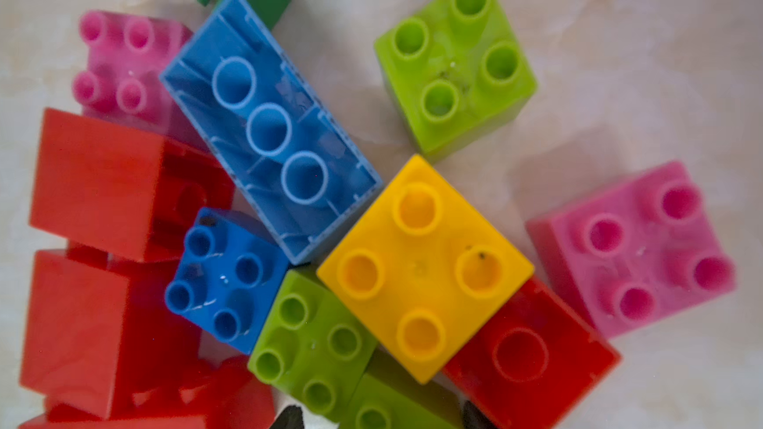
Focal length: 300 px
Scanning the photo from the right edge inward, does the pink brick at 633,246 show up earlier than the lime brick at 455,72? yes
If the photo were rotated 360 degrees, which side would the pink brick at 633,246 end up on, left or right? right
